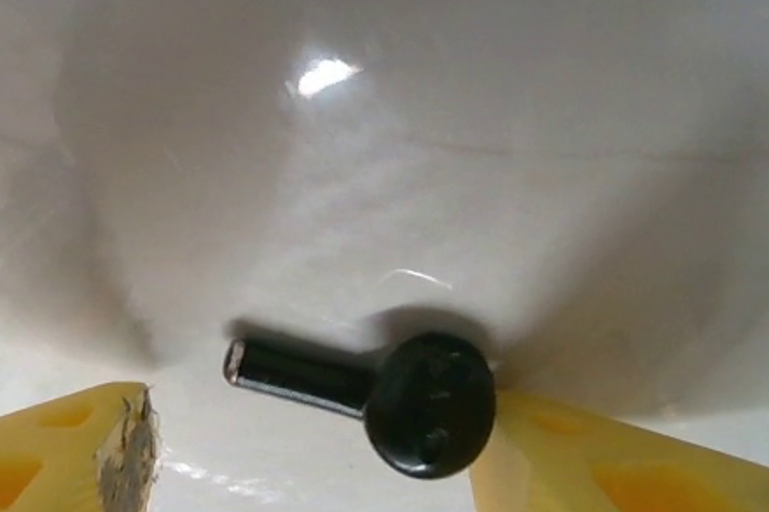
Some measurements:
Question: So how far away from us is the black stemmed earbud @ 427,402 in this picture? Measure in cm. A rough figure will do.
Answer: 8

Question: Which side would I find the black stemmed earbud @ 427,402 on relative to my fingers, left or right?
Answer: right

